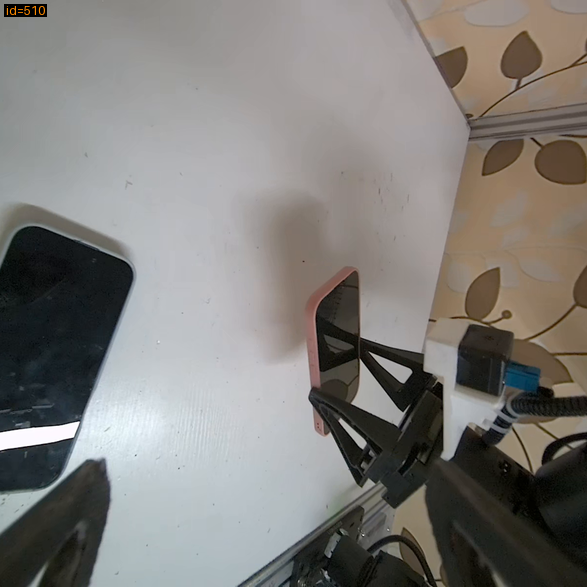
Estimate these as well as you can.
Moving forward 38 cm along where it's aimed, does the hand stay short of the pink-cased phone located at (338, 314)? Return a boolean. false
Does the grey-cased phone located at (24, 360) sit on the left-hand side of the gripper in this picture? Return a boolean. true
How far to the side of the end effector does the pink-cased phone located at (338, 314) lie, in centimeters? 6.3 cm to the right
